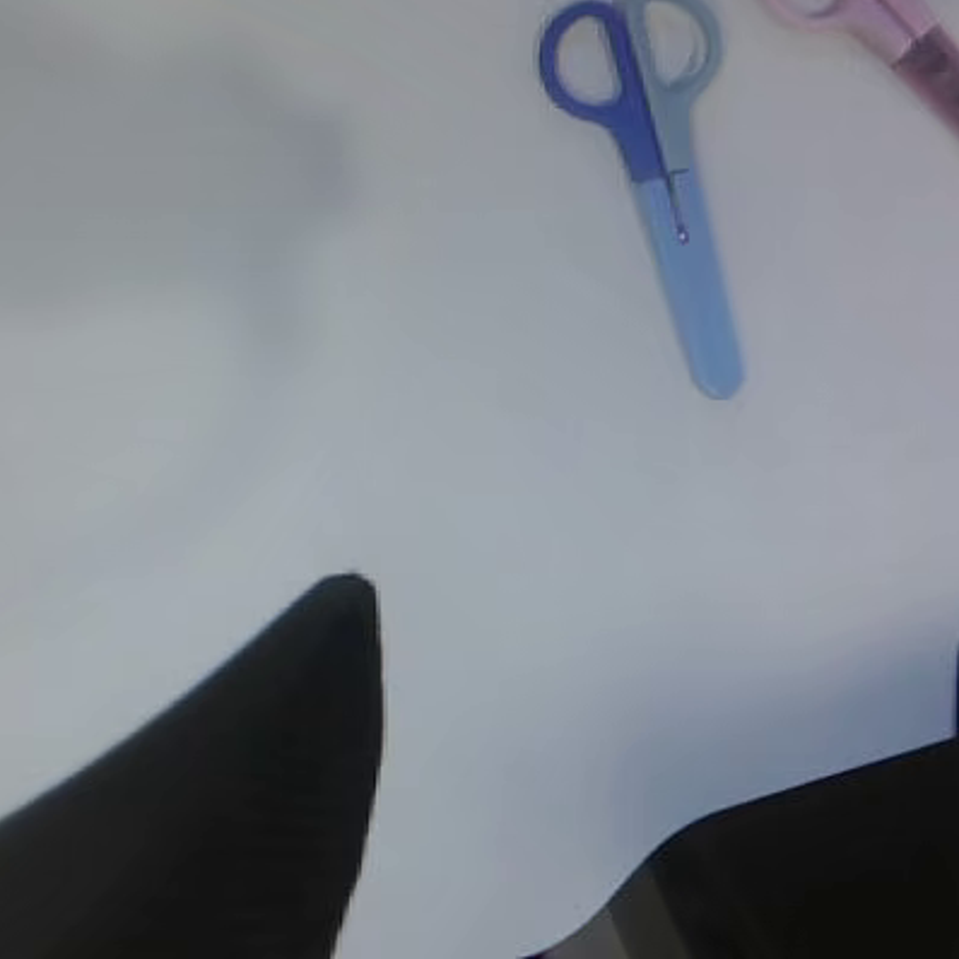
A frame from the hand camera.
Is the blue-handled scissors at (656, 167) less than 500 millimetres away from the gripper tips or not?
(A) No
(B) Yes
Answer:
B
